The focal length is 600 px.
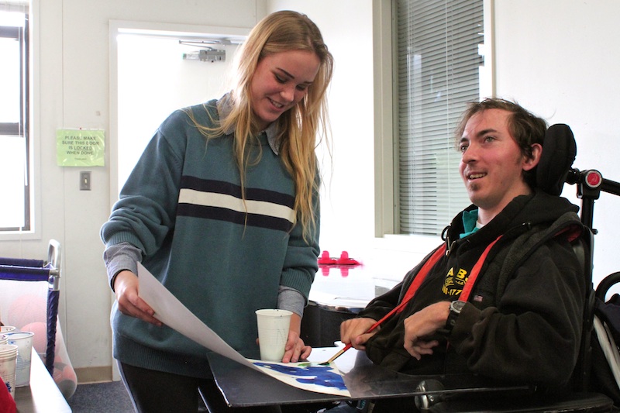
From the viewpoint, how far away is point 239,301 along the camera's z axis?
1.29m

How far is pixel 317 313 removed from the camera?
2.10 metres

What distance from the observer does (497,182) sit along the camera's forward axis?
4.82 feet

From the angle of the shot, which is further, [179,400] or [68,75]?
[68,75]

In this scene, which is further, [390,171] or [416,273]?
[390,171]

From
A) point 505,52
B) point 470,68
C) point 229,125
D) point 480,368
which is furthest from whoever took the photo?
point 470,68

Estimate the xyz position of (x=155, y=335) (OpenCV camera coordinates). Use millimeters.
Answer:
(-312, 260, 1221)

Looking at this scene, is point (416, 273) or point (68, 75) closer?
point (416, 273)

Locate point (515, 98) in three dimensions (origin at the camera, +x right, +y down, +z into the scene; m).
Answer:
(0.69, -0.37, 2.04)

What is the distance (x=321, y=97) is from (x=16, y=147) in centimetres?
326

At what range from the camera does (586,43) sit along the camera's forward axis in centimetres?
177

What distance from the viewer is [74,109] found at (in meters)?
4.02

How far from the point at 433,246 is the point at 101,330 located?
2535 mm

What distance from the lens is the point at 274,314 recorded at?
1.16 m

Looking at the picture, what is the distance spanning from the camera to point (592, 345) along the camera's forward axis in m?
1.31

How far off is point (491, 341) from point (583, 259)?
0.30 metres

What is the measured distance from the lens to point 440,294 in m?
1.45

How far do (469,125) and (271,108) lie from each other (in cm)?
54

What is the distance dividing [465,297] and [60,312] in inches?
134

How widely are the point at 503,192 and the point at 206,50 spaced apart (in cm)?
333

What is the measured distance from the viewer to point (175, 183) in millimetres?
1282

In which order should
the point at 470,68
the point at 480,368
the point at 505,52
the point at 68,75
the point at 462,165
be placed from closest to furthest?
the point at 480,368, the point at 462,165, the point at 505,52, the point at 470,68, the point at 68,75

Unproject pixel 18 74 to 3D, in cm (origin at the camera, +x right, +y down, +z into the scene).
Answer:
(-198, -90, 411)
